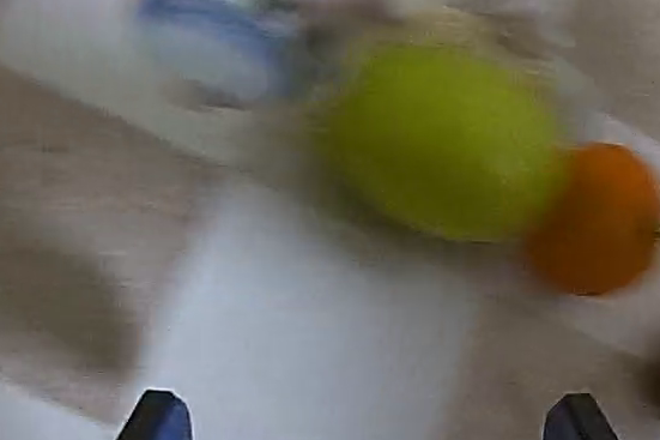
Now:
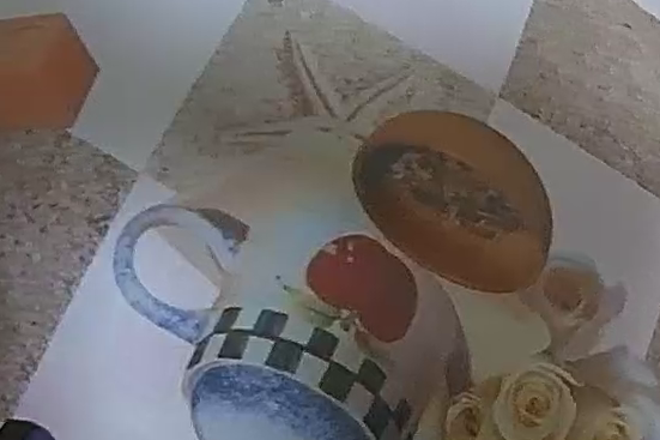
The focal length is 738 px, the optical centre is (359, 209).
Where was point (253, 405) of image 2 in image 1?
[190, 23]
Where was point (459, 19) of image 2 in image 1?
out of view
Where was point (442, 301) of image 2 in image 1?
out of view
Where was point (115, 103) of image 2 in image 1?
out of view
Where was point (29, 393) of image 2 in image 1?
out of view
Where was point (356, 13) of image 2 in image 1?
out of view
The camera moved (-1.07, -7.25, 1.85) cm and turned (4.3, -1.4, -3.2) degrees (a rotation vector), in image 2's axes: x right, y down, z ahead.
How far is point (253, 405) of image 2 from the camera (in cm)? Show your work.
In image 1: (190, 23)
Lens distortion: too large to triangulate
Depth by eye: about 14.6 cm
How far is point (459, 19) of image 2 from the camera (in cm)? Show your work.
In image 1: out of view, so can't triangulate
Depth by eye: about 18.6 cm
